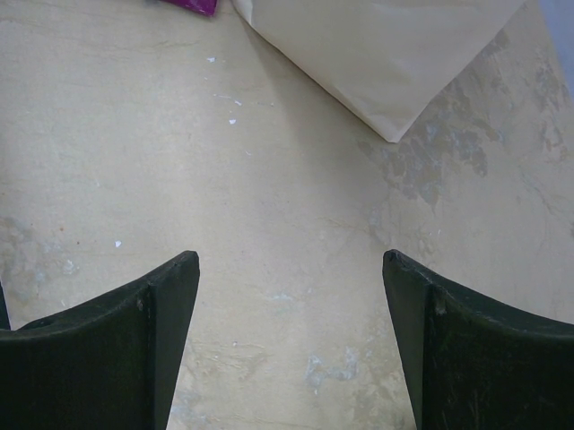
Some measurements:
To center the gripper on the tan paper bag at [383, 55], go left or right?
Right
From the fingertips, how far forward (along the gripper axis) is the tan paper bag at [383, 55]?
7.9 in
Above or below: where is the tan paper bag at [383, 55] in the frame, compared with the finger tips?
Above
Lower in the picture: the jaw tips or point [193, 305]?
Point [193, 305]
